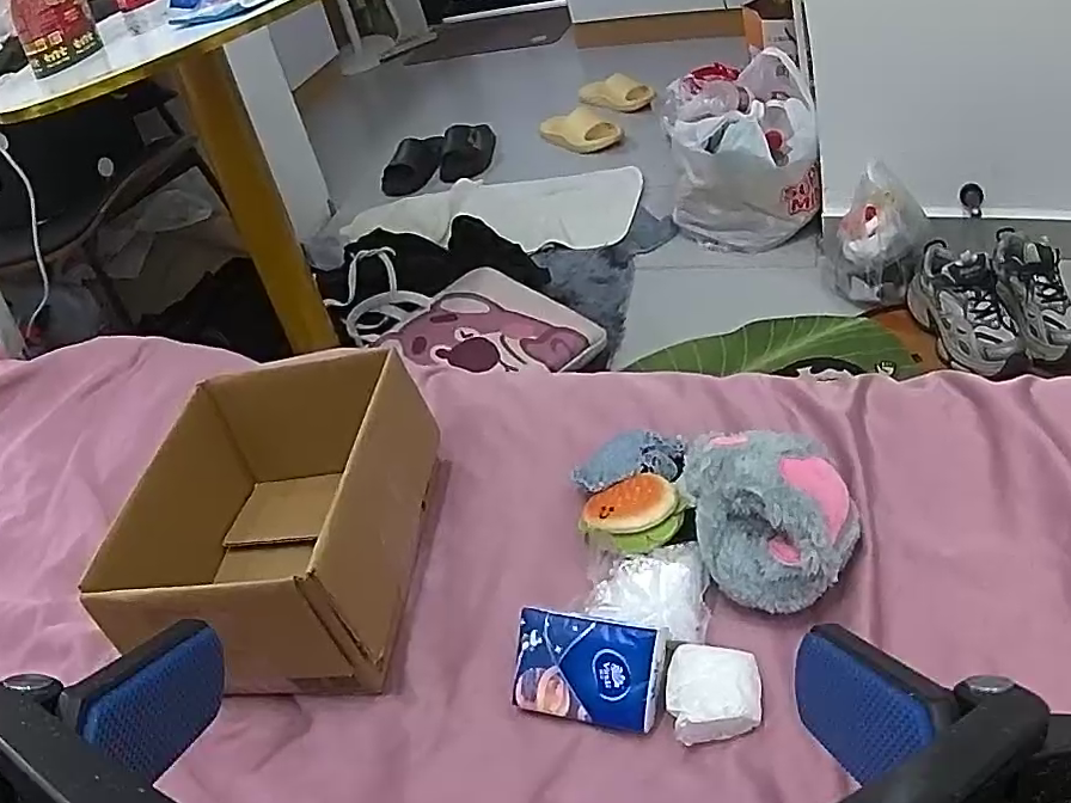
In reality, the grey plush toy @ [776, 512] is 79 millimeters wide.
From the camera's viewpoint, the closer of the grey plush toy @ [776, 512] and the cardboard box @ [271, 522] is the grey plush toy.
